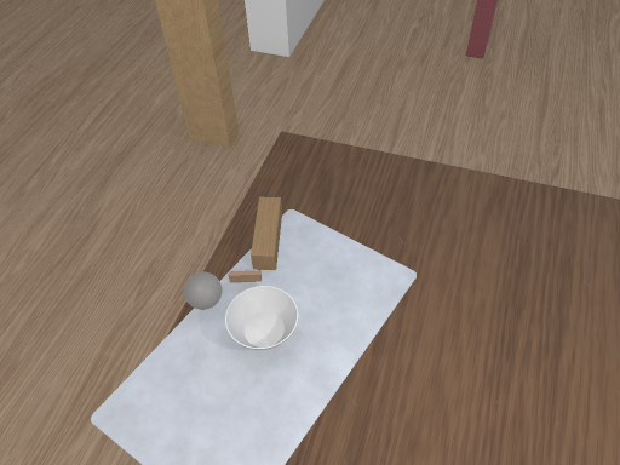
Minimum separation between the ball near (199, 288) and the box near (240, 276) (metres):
0.025 meters
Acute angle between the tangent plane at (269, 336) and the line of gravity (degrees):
90 degrees
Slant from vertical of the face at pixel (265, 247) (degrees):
90 degrees
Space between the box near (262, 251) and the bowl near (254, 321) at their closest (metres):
0.074 meters
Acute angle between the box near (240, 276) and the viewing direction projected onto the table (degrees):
90 degrees
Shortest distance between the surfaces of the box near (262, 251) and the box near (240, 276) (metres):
0.019 meters
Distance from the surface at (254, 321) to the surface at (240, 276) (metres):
0.100 meters
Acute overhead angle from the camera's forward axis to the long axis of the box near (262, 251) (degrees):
5 degrees
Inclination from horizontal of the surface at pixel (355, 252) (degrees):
0 degrees
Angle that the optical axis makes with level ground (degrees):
50 degrees
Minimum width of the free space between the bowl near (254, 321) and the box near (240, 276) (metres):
0.053 meters
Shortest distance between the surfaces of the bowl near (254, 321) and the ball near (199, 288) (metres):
0.036 meters
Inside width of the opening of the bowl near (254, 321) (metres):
0.127 meters
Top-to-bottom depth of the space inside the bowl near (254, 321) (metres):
0.047 meters
